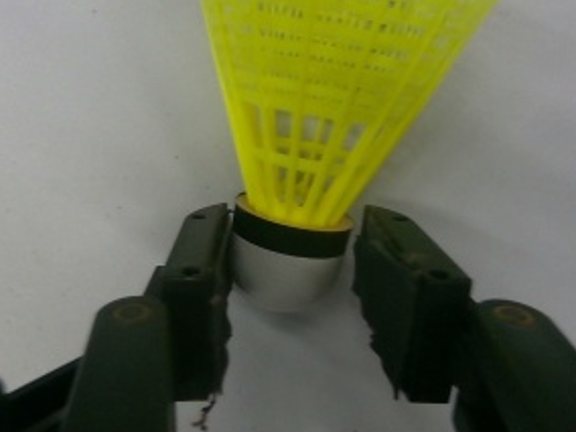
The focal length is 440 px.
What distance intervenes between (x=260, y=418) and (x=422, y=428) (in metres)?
0.043

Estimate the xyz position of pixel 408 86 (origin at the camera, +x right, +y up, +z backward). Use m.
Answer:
(0.018, 0.020, -0.069)

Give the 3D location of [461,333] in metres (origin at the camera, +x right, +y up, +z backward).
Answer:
(0.026, -0.018, -0.070)

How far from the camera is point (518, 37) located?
11.7 cm

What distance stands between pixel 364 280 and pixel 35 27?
0.104 metres

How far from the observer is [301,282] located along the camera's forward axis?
3.23 inches

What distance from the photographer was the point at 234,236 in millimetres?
85

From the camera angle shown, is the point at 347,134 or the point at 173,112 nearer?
the point at 347,134

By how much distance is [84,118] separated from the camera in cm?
11.1

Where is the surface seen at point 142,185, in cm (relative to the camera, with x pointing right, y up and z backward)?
(-3.8, 0.8, -11.3)

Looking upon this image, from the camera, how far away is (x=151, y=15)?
0.111 metres

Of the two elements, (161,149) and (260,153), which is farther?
(161,149)

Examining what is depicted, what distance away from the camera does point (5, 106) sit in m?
0.109

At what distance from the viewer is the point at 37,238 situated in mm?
112

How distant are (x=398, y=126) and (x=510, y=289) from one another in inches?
2.84

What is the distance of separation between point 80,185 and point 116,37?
4.0 centimetres

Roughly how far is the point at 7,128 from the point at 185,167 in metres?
0.048

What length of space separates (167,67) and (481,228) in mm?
92

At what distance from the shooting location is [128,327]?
0.059 m

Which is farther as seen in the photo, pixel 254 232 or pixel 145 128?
pixel 145 128

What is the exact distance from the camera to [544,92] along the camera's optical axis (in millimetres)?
118
